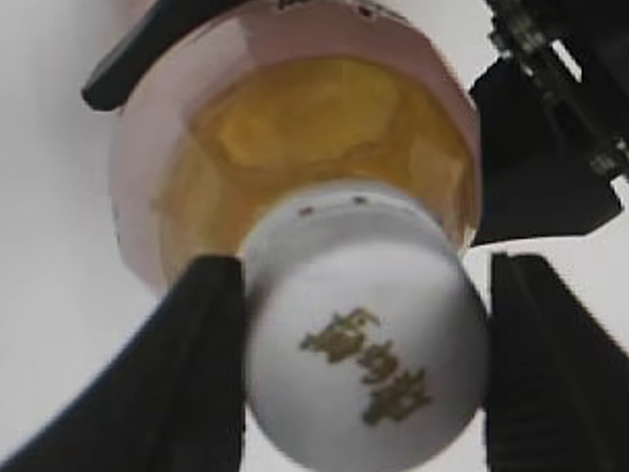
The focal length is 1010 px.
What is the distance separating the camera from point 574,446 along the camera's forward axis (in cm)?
8.2

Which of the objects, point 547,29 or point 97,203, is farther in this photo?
point 97,203

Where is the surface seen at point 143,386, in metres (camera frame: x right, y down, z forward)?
(-0.015, 0.013, 0.092)

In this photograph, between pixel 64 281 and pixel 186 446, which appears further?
pixel 64 281

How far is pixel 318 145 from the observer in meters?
0.16

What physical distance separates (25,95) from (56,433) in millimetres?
244

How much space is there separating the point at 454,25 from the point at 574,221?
162 mm

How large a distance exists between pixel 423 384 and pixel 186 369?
37 millimetres

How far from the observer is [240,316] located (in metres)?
0.11

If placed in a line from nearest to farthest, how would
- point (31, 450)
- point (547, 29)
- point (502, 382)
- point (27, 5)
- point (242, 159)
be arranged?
point (31, 450)
point (502, 382)
point (242, 159)
point (547, 29)
point (27, 5)

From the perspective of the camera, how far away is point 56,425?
8.8 centimetres

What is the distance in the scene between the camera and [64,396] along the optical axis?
1.192 ft

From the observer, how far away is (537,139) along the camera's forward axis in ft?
0.73

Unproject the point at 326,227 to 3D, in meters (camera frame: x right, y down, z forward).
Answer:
(0.001, -0.001, 0.122)

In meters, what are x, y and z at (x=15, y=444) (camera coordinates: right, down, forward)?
(-0.101, 0.070, 0.362)

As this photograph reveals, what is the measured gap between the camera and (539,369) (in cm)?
9.3

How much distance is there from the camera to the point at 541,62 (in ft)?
0.68

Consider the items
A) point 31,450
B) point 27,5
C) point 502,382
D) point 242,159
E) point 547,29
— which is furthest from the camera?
point 27,5

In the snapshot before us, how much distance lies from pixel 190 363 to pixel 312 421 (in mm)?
32

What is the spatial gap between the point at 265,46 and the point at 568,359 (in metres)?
0.10

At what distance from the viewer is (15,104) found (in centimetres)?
31.3

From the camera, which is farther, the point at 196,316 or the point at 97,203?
the point at 97,203
